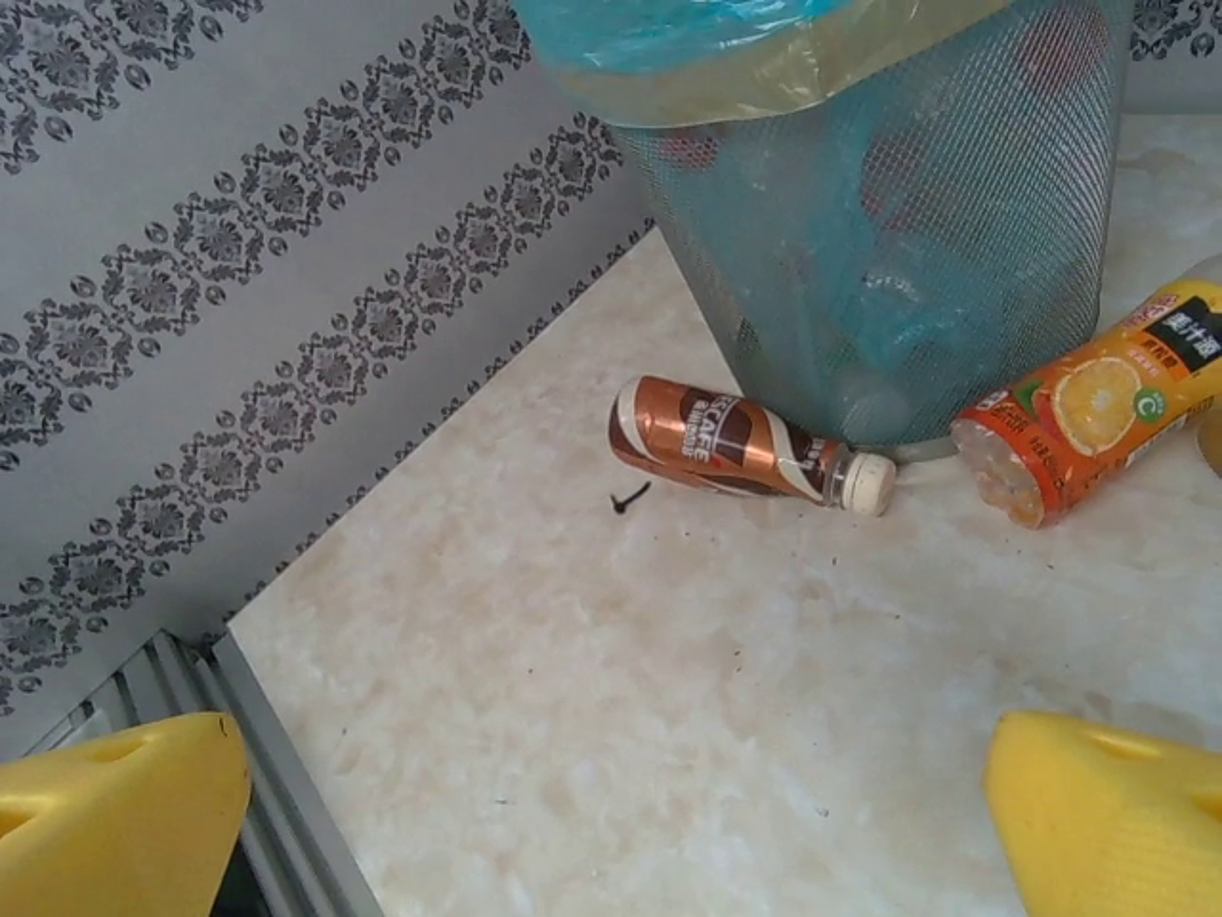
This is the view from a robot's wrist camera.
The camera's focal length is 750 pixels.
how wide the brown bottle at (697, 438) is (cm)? approximately 4.9 cm
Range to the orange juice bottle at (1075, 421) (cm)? approximately 32.7 cm
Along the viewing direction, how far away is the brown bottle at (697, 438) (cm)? approximately 42.3 cm
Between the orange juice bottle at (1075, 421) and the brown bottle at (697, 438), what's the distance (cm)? approximately 18.3 cm
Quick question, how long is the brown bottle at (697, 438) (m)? approximately 0.164 m
